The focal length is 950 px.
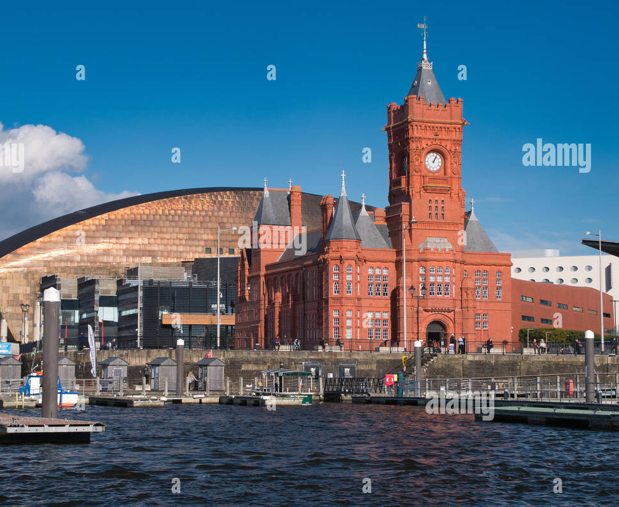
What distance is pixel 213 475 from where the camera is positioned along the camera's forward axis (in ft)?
99.9

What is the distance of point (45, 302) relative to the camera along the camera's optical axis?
42.0m

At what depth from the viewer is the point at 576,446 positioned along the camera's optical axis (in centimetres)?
4123

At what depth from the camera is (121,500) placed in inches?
1005

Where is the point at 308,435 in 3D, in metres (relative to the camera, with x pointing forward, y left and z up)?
(45.50, 0.06, -8.76)

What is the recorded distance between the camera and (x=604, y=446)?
1620 inches

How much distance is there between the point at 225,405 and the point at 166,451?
117 feet

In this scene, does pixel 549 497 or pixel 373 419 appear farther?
pixel 373 419

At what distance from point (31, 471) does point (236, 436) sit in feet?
49.8

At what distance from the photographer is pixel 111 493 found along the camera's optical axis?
26.4 m

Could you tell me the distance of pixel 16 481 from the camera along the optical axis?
28273mm

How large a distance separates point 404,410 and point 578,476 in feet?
113

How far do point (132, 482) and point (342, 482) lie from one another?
6.45 meters

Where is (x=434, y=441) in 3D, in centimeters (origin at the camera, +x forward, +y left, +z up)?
(4206, -553, -834)

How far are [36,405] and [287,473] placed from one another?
1613 inches

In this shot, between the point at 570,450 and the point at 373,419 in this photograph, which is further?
the point at 373,419

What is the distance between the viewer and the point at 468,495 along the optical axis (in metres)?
27.3

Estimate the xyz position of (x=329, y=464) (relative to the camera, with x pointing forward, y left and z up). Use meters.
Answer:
(33.63, -0.70, -7.51)

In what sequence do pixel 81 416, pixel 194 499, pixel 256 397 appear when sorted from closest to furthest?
pixel 194 499 < pixel 81 416 < pixel 256 397

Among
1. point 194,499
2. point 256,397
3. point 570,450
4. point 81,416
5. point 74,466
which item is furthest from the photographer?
point 256,397

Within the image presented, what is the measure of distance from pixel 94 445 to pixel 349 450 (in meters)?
10.5

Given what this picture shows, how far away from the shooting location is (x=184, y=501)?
25333mm

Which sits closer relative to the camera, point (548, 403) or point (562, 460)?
point (562, 460)
